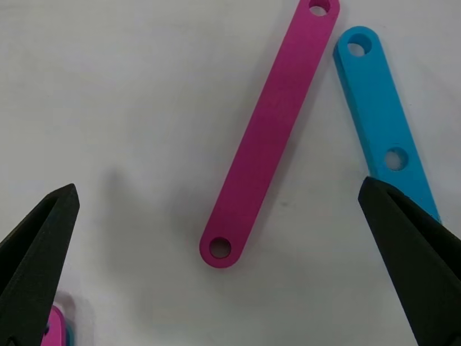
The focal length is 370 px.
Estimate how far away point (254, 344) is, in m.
0.152
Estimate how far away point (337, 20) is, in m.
0.162
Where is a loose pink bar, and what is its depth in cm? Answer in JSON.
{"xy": [269, 131], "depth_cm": 15.1}
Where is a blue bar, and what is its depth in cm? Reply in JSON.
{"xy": [382, 121], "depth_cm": 14.9}
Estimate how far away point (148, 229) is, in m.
0.159
